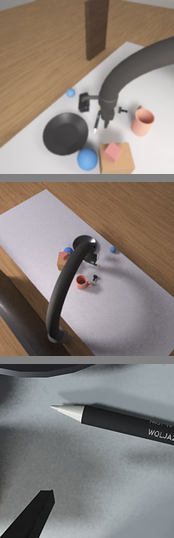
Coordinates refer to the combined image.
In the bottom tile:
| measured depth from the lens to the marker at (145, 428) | 11.8 centimetres |
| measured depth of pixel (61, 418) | 13.9 centimetres |
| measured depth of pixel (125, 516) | 17.1 centimetres |
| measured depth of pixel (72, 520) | 18.1 centimetres |
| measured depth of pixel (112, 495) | 16.2 centimetres |
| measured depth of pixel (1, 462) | 16.4 centimetres |
